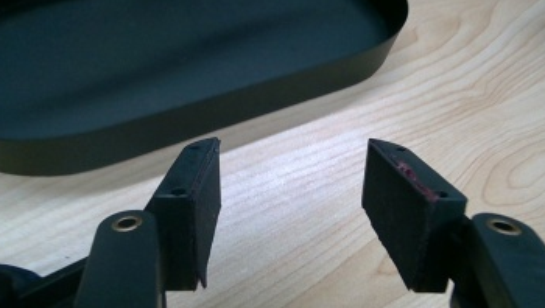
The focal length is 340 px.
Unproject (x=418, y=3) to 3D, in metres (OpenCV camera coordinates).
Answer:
(0.123, -0.128, 0.287)

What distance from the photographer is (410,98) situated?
0.719 ft

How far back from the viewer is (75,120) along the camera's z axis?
0.174 metres

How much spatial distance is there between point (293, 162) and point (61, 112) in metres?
0.126

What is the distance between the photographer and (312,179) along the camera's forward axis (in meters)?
0.175

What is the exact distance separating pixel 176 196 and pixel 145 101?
0.432 ft

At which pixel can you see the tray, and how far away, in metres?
(123, 53), 0.204 metres

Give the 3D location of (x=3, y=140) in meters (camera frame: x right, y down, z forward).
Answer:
(-0.107, -0.005, 0.130)

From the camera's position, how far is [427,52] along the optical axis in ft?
0.818

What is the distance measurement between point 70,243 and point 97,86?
91 mm

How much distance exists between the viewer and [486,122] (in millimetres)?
216

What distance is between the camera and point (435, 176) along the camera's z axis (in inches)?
3.14

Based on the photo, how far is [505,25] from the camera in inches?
11.25

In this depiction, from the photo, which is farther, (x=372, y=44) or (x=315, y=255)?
(x=372, y=44)

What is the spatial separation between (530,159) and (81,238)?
24.4 centimetres

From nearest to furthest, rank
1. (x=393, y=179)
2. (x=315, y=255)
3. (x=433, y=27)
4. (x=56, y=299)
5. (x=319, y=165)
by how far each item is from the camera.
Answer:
(x=56, y=299) → (x=393, y=179) → (x=315, y=255) → (x=319, y=165) → (x=433, y=27)

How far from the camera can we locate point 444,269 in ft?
0.248

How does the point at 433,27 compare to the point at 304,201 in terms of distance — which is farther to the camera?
the point at 433,27
